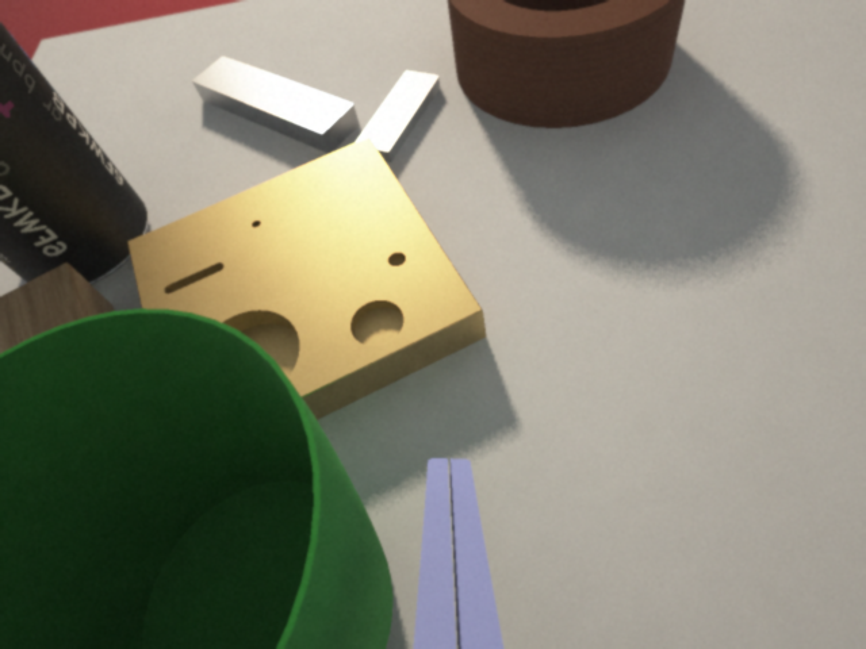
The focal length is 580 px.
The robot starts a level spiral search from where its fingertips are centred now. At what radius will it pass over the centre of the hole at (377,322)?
About 72 millimetres
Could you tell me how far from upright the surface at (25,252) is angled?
About 0°
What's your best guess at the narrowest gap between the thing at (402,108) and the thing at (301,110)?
About 10 millimetres
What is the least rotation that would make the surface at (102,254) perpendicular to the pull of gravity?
About 90°
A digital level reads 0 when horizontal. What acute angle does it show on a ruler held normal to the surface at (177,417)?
About 5°
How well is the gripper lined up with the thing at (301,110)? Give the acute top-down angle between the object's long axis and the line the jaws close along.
About 35°
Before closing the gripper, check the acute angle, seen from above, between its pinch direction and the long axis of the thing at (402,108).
About 66°
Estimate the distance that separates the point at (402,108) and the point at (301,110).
About 53 millimetres
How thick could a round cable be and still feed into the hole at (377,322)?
About 20 millimetres
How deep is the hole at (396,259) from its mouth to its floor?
About 4 millimetres
